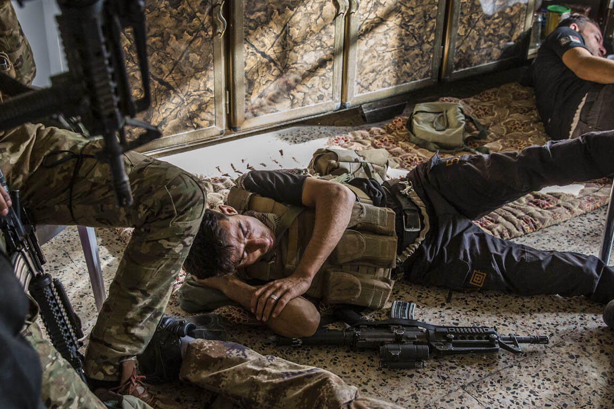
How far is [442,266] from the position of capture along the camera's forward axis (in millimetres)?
2504

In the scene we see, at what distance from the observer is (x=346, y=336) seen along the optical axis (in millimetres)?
2230

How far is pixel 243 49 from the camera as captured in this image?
3240 mm

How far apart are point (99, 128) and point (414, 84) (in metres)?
2.95

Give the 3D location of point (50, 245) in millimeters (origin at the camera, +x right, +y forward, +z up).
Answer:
(-1006, 2771, -161)

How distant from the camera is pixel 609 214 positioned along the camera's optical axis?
2.58 metres

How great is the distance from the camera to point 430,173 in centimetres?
256

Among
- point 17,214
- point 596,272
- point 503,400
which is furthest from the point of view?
point 596,272

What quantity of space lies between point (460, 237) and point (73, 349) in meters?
1.37

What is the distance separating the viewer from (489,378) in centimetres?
216

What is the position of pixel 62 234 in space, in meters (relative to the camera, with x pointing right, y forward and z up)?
(-0.99, 2.86, -0.12)

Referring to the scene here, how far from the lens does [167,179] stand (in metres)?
1.87

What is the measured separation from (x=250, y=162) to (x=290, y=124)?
435 mm

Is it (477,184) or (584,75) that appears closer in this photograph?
(477,184)

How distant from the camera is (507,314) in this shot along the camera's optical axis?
2456 millimetres

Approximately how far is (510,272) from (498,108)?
166cm

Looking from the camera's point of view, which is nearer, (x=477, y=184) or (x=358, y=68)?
(x=477, y=184)

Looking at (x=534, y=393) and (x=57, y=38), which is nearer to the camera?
(x=534, y=393)

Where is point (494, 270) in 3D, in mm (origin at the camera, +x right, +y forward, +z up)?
(650, 2501, -229)

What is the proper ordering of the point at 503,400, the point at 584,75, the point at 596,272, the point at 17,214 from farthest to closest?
the point at 584,75 > the point at 596,272 > the point at 503,400 > the point at 17,214

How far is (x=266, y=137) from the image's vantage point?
364 centimetres

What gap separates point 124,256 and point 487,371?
3.73 ft

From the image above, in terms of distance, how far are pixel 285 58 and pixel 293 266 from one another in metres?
1.39
